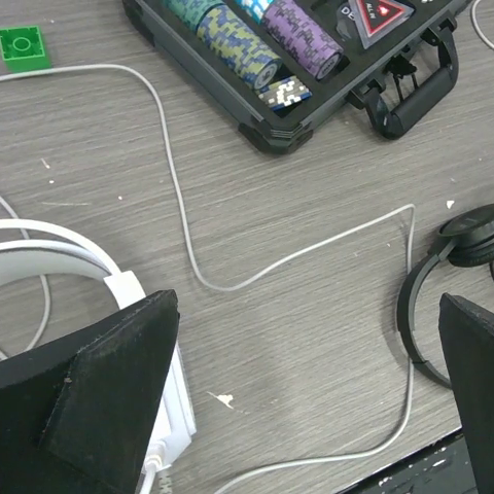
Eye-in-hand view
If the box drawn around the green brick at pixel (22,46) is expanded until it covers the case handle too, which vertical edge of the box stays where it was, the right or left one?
left

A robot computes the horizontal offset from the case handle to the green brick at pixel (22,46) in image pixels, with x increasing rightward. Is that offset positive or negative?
negative

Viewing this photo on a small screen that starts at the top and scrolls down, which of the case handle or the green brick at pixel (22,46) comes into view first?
the green brick

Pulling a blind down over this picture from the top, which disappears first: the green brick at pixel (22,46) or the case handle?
the green brick

